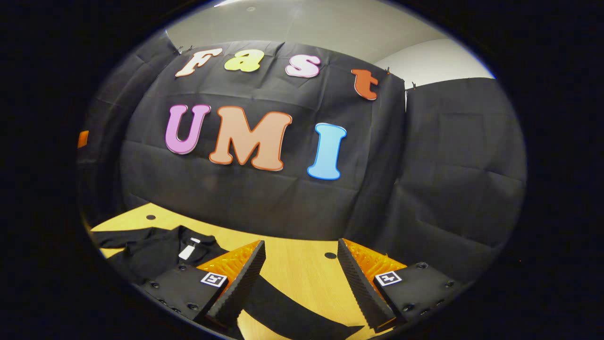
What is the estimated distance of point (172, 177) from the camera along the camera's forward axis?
2.021ft

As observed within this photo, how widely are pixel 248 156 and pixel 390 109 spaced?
34.52 inches

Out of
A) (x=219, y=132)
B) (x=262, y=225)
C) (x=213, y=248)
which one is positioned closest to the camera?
(x=213, y=248)

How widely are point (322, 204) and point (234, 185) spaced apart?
43.9 cm

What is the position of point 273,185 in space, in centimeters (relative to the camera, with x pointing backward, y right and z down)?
(-71.3, -11.5, 0.4)

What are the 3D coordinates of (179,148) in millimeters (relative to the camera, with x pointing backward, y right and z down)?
(-601, -610, -211)

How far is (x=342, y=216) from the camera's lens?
792mm

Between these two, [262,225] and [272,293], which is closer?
[272,293]

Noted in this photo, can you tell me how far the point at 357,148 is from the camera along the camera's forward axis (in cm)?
75.0

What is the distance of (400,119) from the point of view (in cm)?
75.4

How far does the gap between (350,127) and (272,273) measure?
2.636ft

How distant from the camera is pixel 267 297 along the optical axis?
0.287 metres

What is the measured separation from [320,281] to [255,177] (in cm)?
55.1

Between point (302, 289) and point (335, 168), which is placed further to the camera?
point (335, 168)

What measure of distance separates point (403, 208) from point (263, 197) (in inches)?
30.24

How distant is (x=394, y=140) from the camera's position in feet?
2.535

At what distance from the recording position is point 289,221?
2.460ft

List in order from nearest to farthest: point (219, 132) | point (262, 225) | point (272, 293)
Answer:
point (272, 293) < point (219, 132) < point (262, 225)

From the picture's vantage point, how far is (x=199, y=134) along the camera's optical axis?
0.611m

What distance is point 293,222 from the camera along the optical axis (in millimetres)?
754

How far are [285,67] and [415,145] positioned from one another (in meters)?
0.893

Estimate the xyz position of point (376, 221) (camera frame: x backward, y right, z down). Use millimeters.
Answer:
(-840, 477, 249)

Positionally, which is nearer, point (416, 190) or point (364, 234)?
point (416, 190)
